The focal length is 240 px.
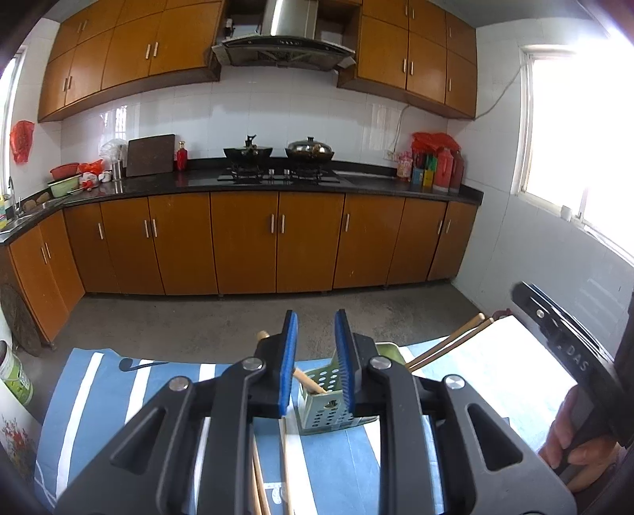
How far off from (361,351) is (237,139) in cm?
177.2

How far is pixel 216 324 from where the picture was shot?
4.210 feet

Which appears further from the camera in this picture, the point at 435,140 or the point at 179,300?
the point at 435,140

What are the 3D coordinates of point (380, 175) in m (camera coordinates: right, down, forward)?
(0.530, -0.682, 1.864)

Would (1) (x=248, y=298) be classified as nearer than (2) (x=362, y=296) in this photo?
Yes

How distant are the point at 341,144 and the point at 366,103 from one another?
1.344 ft

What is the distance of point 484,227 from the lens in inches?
60.73

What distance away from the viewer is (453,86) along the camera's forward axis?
4.186ft

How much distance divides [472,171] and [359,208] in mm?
1118

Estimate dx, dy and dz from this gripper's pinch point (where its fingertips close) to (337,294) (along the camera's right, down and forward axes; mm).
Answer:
(149, 216, 1536)

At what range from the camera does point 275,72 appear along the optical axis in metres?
1.342

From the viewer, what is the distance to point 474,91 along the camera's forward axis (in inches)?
51.48

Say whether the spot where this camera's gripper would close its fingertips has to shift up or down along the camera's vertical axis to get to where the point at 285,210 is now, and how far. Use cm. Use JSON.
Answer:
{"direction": "up", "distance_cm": 29.1}

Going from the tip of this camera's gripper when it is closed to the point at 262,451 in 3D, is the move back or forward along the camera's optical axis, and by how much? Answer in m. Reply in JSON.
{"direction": "forward", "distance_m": 0.125}

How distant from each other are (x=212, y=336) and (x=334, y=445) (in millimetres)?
1109

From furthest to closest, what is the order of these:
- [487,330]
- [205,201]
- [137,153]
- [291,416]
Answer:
[137,153]
[205,201]
[487,330]
[291,416]

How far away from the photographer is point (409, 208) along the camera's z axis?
1445 mm

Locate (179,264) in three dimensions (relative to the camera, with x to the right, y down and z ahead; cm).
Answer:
(-80.8, 3.4, 127.7)

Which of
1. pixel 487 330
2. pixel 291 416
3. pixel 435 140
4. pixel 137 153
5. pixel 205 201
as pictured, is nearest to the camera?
pixel 291 416

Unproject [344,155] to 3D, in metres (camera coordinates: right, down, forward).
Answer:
(0.214, -0.787, 1.743)

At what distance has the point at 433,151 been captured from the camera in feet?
5.334

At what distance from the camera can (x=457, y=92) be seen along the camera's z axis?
1.301 m

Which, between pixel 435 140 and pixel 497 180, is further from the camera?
pixel 435 140

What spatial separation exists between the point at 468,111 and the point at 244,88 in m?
1.713

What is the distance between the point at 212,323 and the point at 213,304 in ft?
0.560

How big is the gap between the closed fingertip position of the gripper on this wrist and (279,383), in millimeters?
59

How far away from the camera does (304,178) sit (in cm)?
134.3
